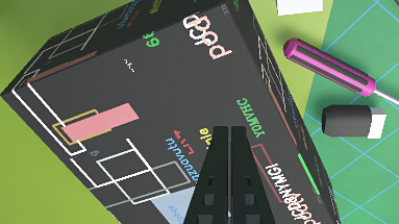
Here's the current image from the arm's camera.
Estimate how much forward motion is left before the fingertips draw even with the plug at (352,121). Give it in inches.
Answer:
The plug at (352,121): 4.7 in.
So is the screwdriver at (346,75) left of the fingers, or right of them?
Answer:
Going by the photo, right.
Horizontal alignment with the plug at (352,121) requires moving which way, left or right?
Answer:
From what I can see, right.
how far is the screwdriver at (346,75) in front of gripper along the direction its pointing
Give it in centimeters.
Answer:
Estimated 12.0 cm.
